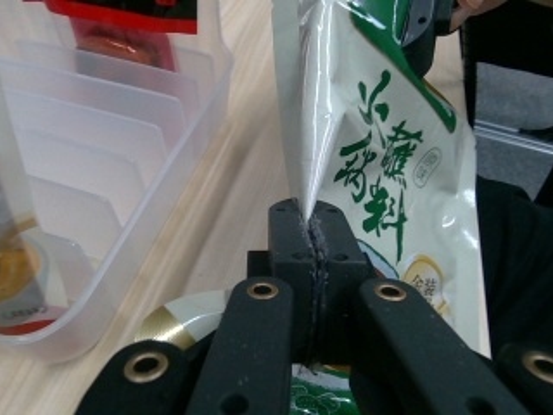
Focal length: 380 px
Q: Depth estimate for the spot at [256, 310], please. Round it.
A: Around 6 cm.
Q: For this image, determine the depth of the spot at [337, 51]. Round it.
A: Maybe 11 cm.
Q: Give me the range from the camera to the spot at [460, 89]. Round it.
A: The depth is 35 cm.
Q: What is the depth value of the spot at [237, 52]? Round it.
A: 37 cm.
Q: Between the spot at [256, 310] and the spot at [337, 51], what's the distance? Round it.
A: It's about 8 cm.
